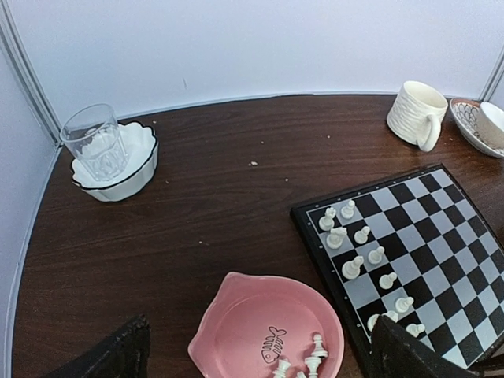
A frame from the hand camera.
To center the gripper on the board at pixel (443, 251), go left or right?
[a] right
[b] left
a
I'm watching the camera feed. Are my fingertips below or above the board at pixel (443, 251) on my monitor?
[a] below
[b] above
a
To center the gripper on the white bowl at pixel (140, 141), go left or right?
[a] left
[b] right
a
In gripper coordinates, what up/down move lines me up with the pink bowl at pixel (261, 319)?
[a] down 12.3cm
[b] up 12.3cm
a
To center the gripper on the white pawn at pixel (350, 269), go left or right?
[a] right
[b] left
a
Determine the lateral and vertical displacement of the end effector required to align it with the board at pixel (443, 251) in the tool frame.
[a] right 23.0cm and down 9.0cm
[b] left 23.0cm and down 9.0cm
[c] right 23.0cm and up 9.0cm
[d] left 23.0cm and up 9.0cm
a
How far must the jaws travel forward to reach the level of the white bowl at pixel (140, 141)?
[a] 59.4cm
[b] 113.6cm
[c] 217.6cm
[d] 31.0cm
d
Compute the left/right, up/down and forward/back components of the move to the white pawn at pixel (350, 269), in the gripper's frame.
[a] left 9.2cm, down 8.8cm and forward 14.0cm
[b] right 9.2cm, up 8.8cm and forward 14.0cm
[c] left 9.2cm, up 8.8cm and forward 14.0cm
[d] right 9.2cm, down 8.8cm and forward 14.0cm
d
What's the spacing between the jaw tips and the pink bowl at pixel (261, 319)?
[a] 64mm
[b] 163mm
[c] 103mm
b
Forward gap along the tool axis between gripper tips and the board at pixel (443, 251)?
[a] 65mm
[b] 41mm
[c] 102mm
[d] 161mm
d
